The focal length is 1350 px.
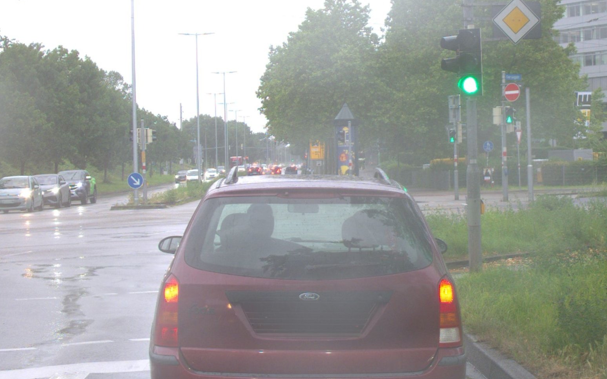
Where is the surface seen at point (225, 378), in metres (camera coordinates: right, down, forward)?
(-0.37, 0.90, 6.44)

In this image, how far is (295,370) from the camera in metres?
6.42

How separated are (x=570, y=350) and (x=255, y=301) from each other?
3.70 metres

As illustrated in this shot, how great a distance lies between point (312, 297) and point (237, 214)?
53 cm

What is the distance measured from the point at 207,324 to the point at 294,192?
29.9 inches

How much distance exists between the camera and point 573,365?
9.11 m

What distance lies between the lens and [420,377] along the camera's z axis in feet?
21.1

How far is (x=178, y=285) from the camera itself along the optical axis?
648 centimetres

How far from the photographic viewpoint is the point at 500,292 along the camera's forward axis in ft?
42.0

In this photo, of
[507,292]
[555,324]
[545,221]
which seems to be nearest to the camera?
[555,324]

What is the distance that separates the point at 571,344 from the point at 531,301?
2227mm

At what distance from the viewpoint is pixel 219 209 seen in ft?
21.4

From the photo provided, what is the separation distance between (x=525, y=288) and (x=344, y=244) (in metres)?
6.57

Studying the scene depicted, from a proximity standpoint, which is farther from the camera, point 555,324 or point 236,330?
point 555,324

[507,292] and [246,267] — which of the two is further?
[507,292]

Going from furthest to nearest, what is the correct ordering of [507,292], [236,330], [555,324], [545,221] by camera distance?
[545,221], [507,292], [555,324], [236,330]

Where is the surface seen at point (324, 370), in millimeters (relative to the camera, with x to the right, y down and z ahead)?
(100, 858, 6415)

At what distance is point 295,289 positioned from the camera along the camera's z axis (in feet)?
21.1

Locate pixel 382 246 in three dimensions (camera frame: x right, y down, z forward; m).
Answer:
(0.39, 0.27, 6.52)

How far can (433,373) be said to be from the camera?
644 centimetres

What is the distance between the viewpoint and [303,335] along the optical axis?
21.1 feet

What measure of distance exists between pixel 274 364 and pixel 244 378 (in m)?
0.16

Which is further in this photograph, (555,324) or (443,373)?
(555,324)
